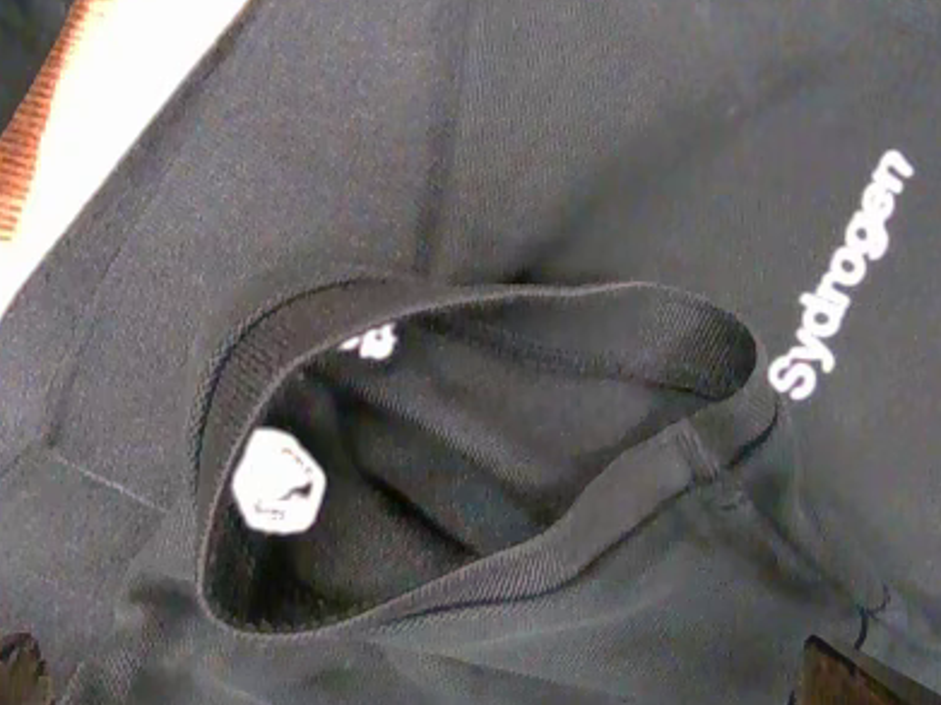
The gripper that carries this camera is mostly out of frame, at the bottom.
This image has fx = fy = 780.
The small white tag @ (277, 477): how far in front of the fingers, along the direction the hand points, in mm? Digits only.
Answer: 43
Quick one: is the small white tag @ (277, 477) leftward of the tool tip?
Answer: yes
